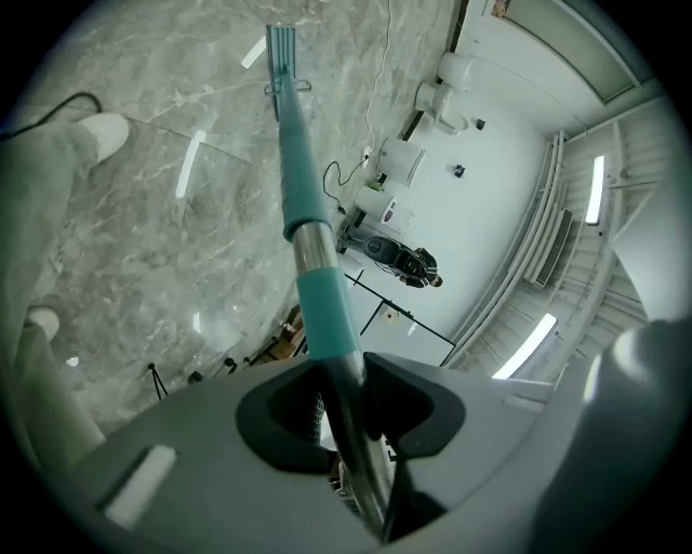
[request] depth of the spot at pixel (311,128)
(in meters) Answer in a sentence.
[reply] In this image, the depth of the spot at pixel (311,128) is roughly 0.610 m.
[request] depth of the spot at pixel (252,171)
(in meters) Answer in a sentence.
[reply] In this image, the depth of the spot at pixel (252,171) is roughly 0.507 m.
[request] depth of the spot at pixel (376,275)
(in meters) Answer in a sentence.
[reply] In this image, the depth of the spot at pixel (376,275) is roughly 2.628 m.
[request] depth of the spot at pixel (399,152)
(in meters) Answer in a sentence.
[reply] In this image, the depth of the spot at pixel (399,152) is roughly 1.532 m.
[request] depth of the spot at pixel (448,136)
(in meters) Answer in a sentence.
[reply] In this image, the depth of the spot at pixel (448,136) is roughly 1.871 m.
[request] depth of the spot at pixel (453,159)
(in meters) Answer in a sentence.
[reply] In this image, the depth of the spot at pixel (453,159) is roughly 1.960 m.
